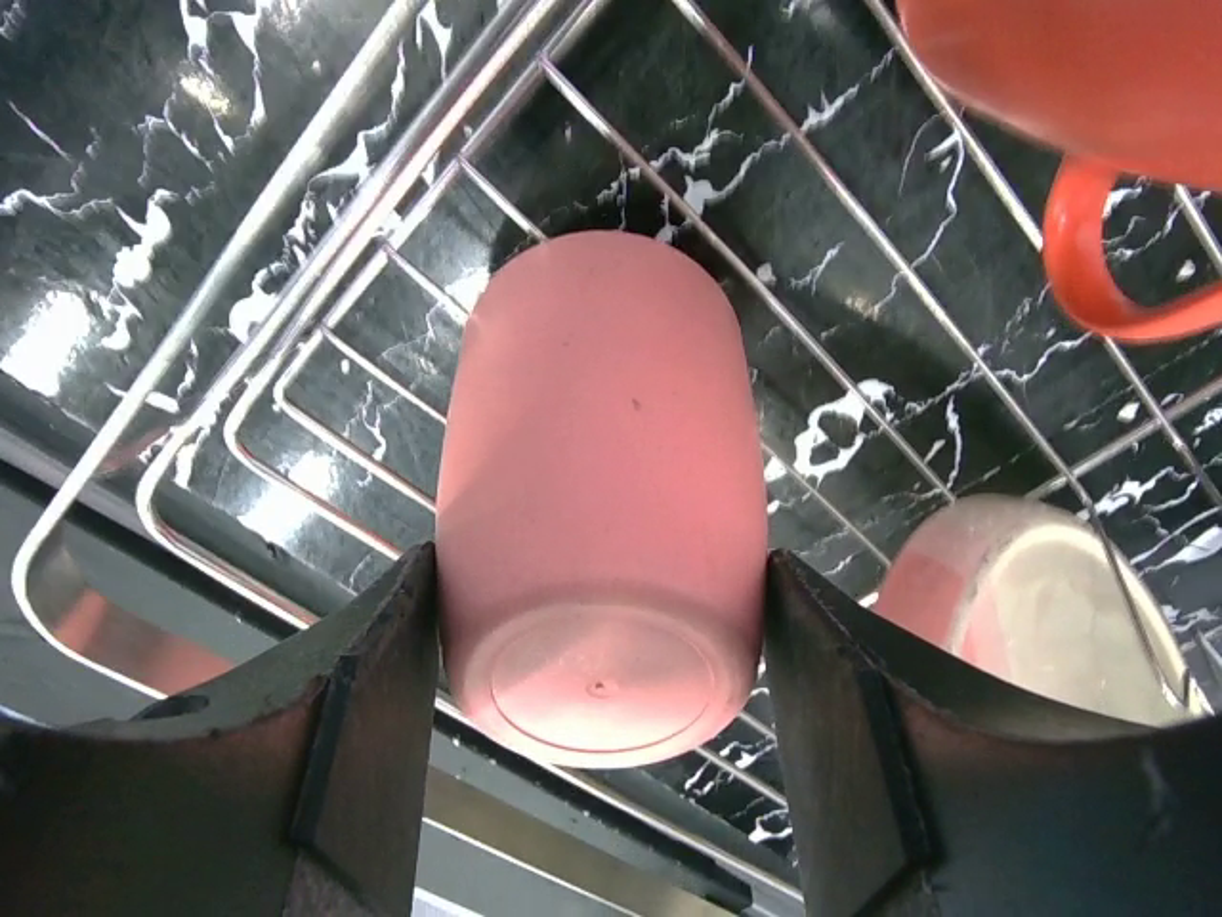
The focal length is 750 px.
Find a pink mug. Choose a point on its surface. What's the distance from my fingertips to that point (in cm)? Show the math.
Where the fingertips would meet: at (609, 564), depth: about 14.9 cm
Pink mug: at (604, 520), depth: about 11.7 cm
Forward = object depth - fingertip depth = 11.7 - 14.9 = -3.2 cm
Right of the fingertips: about 0.0 cm
Down from the fingertips: about -1.1 cm
Straight-line distance = sqrt(forward^2 + right^2 + down^2) = sqrt((-3.2)^2 + 0.0^2 + (-1.1)^2) = 3.4 cm
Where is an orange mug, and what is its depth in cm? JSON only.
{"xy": [1114, 81], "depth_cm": 10.2}
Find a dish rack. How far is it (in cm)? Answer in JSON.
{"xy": [516, 58], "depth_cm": 18.8}
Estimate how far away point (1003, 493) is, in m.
0.269
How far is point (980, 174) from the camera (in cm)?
20.5
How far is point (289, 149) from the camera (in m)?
0.199
